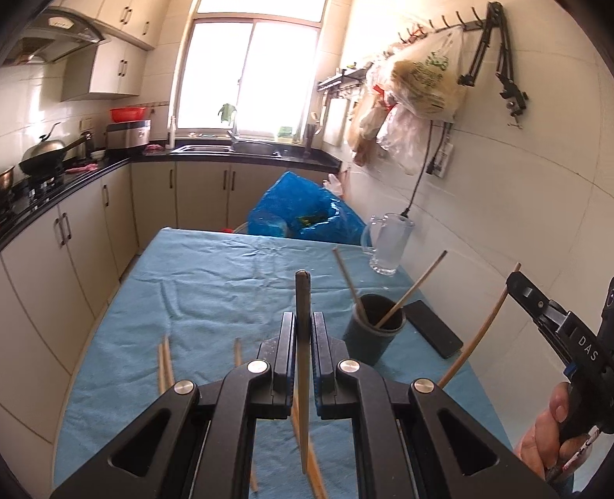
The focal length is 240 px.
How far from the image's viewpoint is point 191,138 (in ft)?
5.506

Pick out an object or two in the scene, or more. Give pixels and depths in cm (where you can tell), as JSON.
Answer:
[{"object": "blue tablecloth", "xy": [212, 285], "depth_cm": 45.4}, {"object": "dark round utensil cup", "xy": [374, 333], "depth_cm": 30.6}, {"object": "glass mug", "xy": [388, 244]}, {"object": "black phone", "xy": [434, 328], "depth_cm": 45.0}, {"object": "blue plastic bag", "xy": [305, 213], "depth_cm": 95.4}, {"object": "wooden chopstick", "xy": [303, 370], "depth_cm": 11.3}]

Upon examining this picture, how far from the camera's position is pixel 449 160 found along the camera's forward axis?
2.002 ft

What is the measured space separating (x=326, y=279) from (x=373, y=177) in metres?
0.737

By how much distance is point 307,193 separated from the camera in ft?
2.987

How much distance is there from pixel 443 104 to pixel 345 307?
0.608 m

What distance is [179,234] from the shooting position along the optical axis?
588 millimetres

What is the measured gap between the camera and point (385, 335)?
0.304m

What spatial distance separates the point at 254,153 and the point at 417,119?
3.575 ft

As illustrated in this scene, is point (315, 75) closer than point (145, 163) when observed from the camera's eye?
No

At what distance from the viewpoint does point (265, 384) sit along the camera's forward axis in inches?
2.85

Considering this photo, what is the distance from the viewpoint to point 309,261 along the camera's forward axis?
23.87 inches

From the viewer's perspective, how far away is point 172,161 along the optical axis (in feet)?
4.223

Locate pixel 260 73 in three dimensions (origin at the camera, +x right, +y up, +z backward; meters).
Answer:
(-0.386, 1.504, -1.611)

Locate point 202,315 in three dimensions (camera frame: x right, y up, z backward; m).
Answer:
(-0.183, -0.114, -0.380)

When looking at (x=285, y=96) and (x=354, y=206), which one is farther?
(x=285, y=96)

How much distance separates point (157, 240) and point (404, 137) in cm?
83.8

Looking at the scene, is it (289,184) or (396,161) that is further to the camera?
(289,184)
